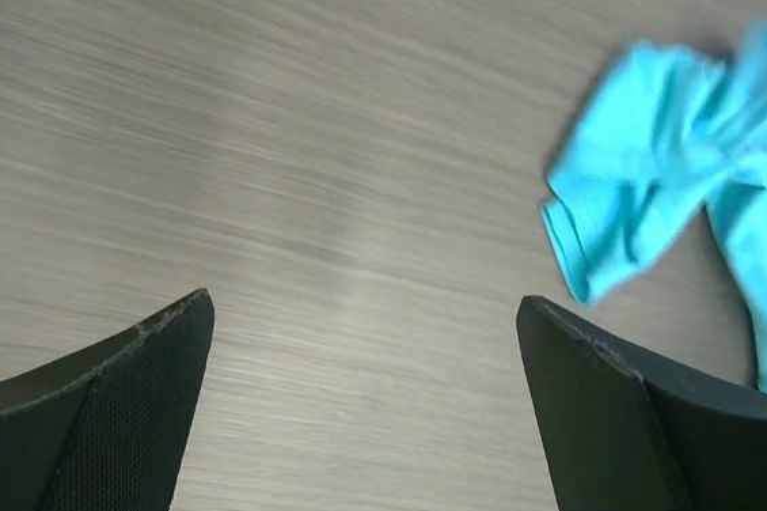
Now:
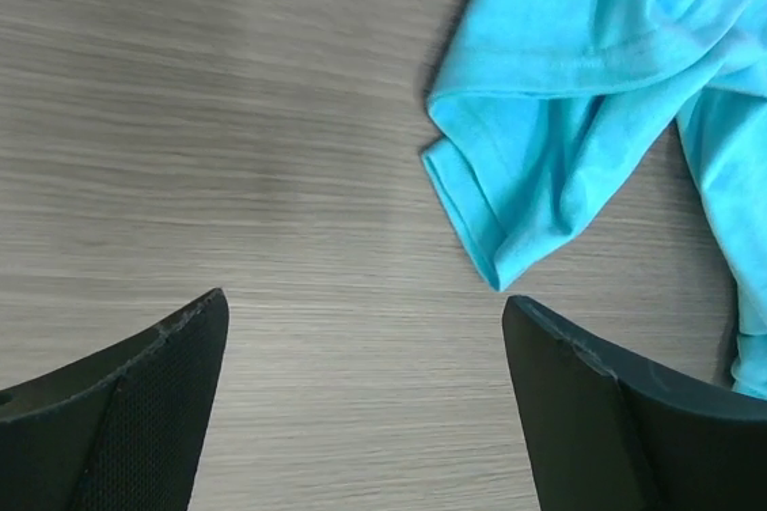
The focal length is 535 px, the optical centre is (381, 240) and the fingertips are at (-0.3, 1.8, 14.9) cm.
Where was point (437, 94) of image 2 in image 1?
[554, 171]
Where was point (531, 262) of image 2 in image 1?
[609, 284]
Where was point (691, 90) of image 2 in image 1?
[714, 182]
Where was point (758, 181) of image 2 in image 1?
[766, 246]
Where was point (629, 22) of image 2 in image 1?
[674, 138]
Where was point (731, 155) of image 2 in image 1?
[745, 226]
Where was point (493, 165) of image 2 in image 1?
[585, 219]
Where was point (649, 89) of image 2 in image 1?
[687, 180]
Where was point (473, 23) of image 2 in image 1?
[579, 131]
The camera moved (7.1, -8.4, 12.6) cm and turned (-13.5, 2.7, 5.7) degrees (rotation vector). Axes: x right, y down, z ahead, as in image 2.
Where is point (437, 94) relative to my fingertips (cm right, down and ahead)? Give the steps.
Same point in image 1: (554, 171)
Lens distortion: small
Without the rotation = (554, 171) rotated by (13.5, -2.7, -5.7) degrees = (522, 21)
Shift in x = 522 - 437 = 85 px
Pixels from centre = 522 - 381 = 141 px
Depth = (focal length * move right - pixels from centre * move ahead) / shift = (535 * 7.1 - 141 * 12.6) / 85 = (3798.5 - 1776.6) / 85 = 2021.9 / 85 = 23.8 cm
Right of the camera = (x - centre x) * depth / focal length = (437 - 381) * 23.8 / 535 = 2.5 cm
Down from the camera = (y - centre y) * depth / focal length = (94 - 240) * 23.8 / 535 = -6.5 cm
Offset = (right, down, depth) - fingertips = (2.5, -6.5, 23.8) - (-0.3, 1.8, 14.9) = (2.8, -8.3, 8.9) cm
If I closed now, would that point be between the fingertips? no
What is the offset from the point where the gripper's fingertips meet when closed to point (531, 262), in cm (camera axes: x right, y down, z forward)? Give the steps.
Same point in image 1: (609, 284)
Lens distortion: small
Without the rotation = (609, 284) rotated by (13.5, -2.7, -5.7) degrees = (579, 136)
Shift in y = 136 - 262 = -126 px
Pixels from centre = 136 - 240 = -104 px
Depth = (focal length * move down - pixels from centre * move ahead) / shift = (535 * (-8.4) - (-104) * 12.6) / (-126) = (-4494 - (-1310.4)) / (-126) = -3183.6 / (-126) = 25.3 cm
Right of the camera = (x - centre x) * depth / focal length = (531 - 381) * 25.3 / 535 = 7.1 cm
Down from the camera = (y - centre y) * depth / focal length = (262 - 240) * 25.3 / 535 = 1.0 cm
Offset = (right, down, depth) - fingertips = (7.1, 1.0, 25.3) - (-0.3, 1.8, 14.9) = (7.4, -0.8, 10.4) cm
If I closed now, would that point be between the fingertips? no
